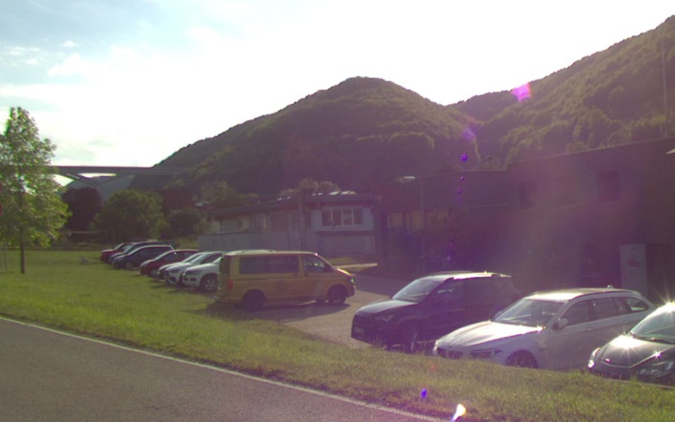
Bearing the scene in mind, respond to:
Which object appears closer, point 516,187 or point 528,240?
point 528,240

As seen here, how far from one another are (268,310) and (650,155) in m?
14.6

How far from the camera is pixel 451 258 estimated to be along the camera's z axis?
33.6 m

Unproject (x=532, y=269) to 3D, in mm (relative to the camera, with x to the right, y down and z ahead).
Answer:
(7845, 2287, 28190)

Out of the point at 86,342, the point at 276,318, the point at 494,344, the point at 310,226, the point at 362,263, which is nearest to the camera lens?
the point at 86,342

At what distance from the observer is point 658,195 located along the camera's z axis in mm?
24432

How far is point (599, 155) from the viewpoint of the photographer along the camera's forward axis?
2706cm

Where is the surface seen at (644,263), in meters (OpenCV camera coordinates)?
(11.19, 1.85, 24.90)

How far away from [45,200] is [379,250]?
18.5 m

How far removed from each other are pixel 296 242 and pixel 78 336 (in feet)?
172

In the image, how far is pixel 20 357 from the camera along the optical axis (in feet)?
31.0

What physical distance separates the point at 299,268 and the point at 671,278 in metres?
13.6

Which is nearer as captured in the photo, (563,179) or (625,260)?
(625,260)

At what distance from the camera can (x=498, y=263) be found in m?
33.7

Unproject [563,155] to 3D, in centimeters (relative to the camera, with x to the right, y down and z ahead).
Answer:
(940, -222, 2889)

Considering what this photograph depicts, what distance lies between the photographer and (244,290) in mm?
24787

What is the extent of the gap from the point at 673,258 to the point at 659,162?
3380 millimetres

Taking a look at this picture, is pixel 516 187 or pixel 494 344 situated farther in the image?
pixel 516 187

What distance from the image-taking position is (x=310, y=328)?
69.4ft

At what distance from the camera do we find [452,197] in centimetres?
3714

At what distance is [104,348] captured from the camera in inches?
396

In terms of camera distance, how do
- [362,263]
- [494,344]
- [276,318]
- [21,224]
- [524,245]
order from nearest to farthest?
[494,344], [276,318], [524,245], [21,224], [362,263]

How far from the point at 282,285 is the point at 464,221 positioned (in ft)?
37.5
